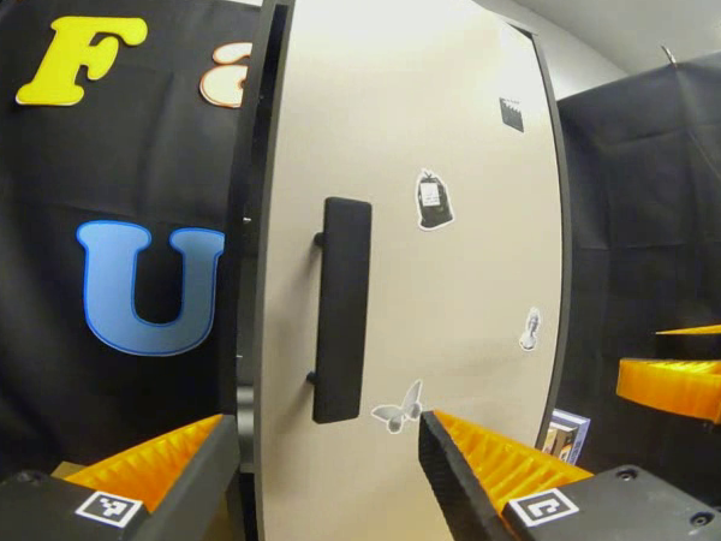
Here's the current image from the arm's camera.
Point (52, 6) and point (219, 229): distance? Give it in cm.
Answer:
95.7
Depth estimate for point (177, 65), please. Give it in cm.
Answer:
74.4
the depth at point (121, 394)? Give it in cm.
Answer:
63.5
